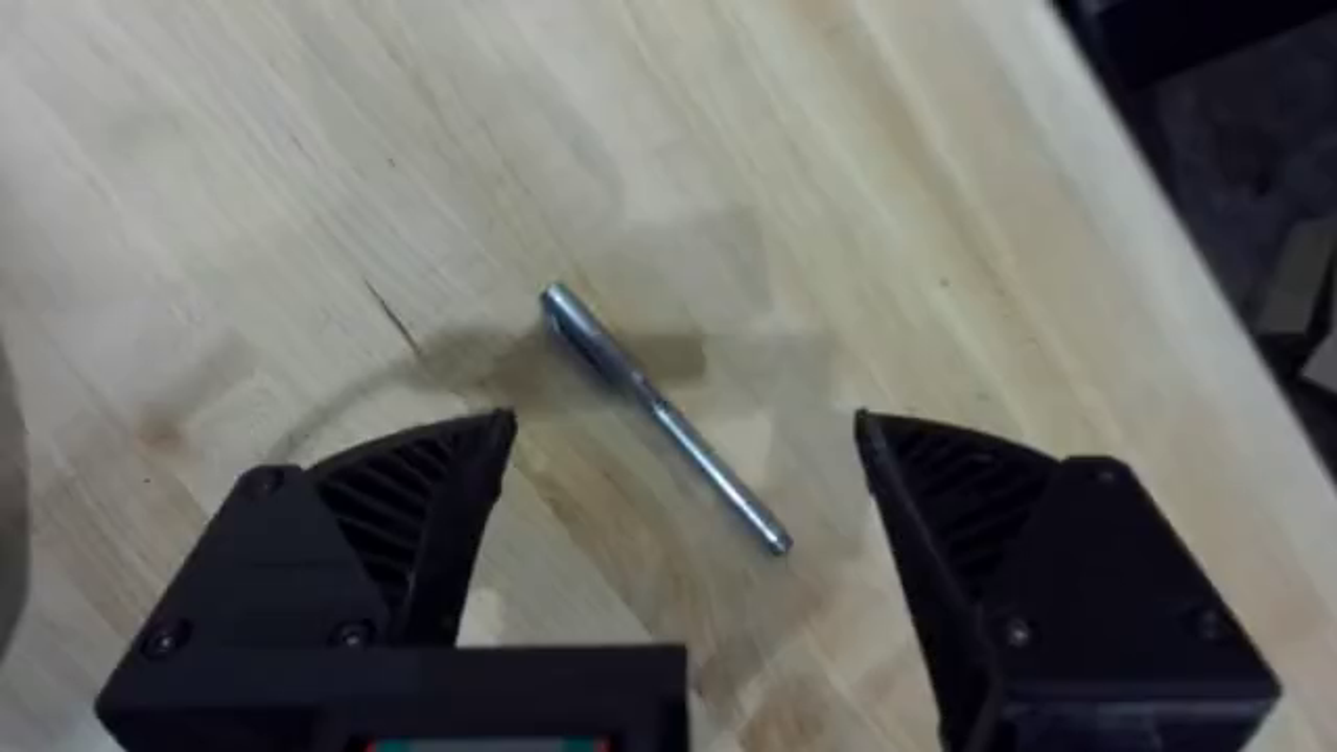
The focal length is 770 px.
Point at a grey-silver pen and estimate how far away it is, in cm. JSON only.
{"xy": [573, 322], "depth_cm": 29.0}
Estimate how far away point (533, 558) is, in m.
0.293
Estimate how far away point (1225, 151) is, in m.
1.454
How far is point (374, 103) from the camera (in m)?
0.278
